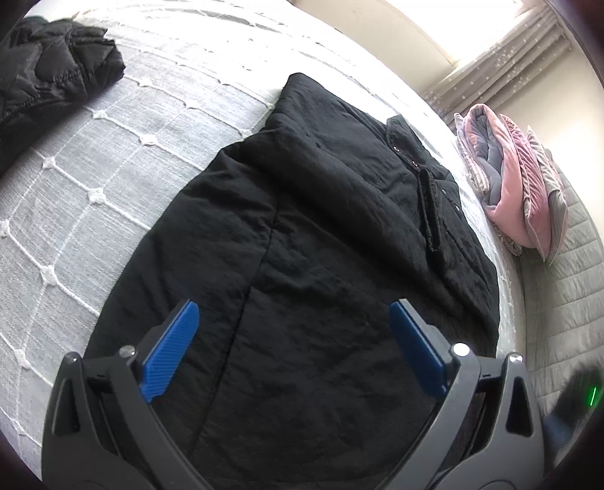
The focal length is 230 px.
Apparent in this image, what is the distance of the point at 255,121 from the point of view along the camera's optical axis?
0.230 m

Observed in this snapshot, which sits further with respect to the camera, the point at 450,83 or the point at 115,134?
the point at 450,83

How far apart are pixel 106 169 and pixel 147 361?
158 millimetres

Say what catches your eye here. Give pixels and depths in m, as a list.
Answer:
- white-grey quilted bedspread (113, 158): 0.138 m
- large black padded coat (310, 241): 0.175 m

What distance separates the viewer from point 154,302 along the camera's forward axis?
4.29 inches

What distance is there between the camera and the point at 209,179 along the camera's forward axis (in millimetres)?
152

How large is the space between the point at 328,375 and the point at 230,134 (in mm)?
229

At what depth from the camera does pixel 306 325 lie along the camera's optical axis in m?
0.150

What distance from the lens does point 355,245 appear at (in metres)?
0.197

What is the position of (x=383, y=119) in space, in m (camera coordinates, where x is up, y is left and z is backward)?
(0.255, -0.189, -0.419)

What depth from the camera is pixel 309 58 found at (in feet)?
1.327

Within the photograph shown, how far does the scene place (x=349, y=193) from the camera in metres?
0.189

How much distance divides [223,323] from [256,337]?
22 millimetres

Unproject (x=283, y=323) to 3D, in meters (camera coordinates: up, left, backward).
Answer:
(-0.055, 0.007, -0.143)

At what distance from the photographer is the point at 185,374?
0.100 metres

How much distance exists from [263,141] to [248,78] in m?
0.176

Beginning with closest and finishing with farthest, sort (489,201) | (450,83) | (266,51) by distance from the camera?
(266,51) → (489,201) → (450,83)

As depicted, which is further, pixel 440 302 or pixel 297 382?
pixel 440 302
